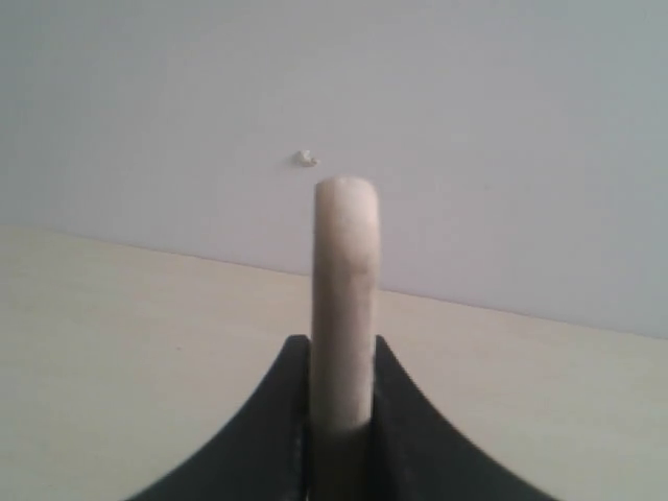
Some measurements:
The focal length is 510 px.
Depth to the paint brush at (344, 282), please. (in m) 0.080
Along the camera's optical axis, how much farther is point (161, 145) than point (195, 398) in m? 0.158
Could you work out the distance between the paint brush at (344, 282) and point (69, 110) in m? 0.520
